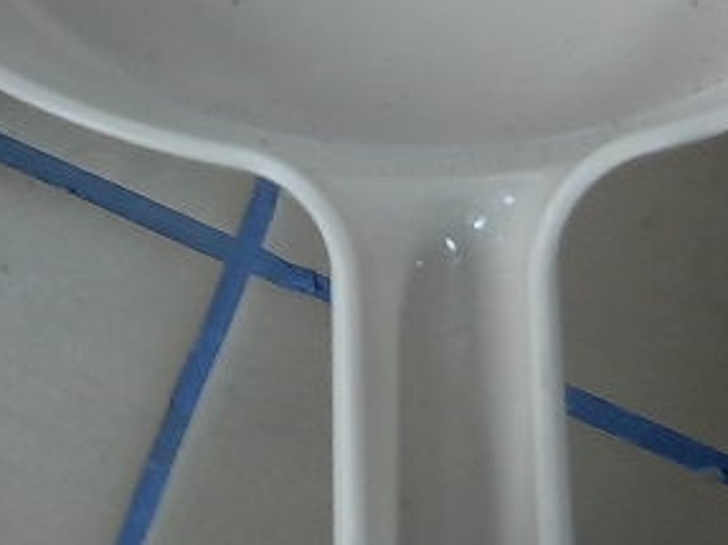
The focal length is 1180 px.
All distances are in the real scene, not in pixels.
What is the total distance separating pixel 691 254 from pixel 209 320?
0.170 metres

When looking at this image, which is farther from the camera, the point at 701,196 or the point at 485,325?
the point at 701,196

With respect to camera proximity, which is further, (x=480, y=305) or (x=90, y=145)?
(x=90, y=145)

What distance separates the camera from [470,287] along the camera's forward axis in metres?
0.169

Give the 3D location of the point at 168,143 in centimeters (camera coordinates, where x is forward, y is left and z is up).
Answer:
(18.0, 3.0, 2.0)

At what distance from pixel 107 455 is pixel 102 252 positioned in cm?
7.5

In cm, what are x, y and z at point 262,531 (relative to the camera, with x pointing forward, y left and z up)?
(43.3, 3.7, -9.4)

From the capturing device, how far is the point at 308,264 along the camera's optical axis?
16.47 inches

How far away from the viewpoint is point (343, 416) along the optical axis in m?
0.161

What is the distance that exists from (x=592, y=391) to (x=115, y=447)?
17.4 cm

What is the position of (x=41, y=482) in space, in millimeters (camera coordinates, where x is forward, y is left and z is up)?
(445, 120, -79)

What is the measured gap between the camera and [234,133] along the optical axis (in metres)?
0.201

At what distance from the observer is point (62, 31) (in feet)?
0.744

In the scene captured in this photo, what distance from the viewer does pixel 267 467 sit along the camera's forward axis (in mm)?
429

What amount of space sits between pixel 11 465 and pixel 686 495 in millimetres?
245

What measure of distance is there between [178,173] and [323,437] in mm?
108

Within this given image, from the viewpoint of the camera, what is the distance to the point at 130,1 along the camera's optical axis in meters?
0.234

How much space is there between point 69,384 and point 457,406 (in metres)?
0.301

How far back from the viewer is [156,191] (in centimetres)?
42.4

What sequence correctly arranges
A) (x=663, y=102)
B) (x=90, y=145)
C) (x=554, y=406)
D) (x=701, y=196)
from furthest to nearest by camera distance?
(x=90, y=145) → (x=701, y=196) → (x=663, y=102) → (x=554, y=406)

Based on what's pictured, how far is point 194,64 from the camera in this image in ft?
0.766

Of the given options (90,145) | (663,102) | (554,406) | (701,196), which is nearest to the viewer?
(554,406)
